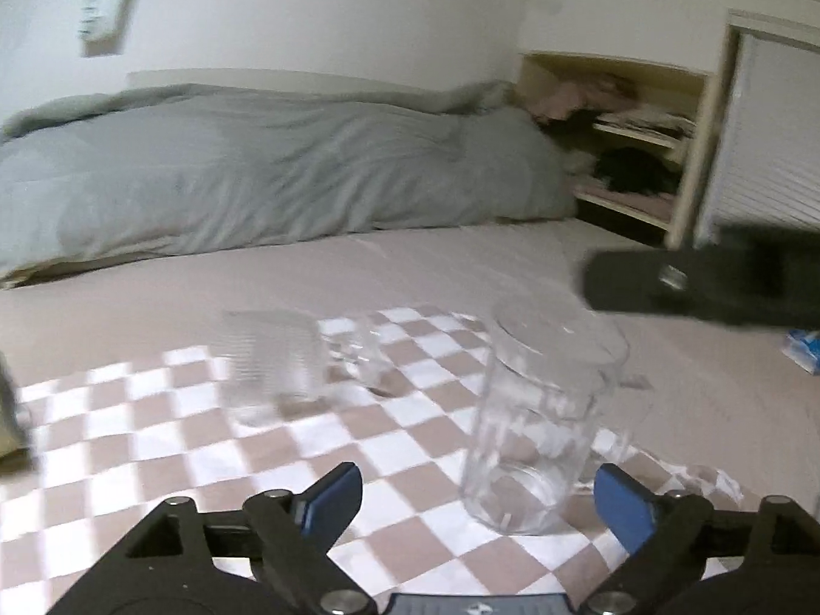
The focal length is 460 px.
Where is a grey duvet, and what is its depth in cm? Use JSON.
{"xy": [177, 169], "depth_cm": 73.3}
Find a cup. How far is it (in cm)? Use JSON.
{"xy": [555, 366], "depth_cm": 21.7}
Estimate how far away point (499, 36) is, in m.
1.430
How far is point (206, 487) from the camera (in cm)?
24.7
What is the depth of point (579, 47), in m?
1.341
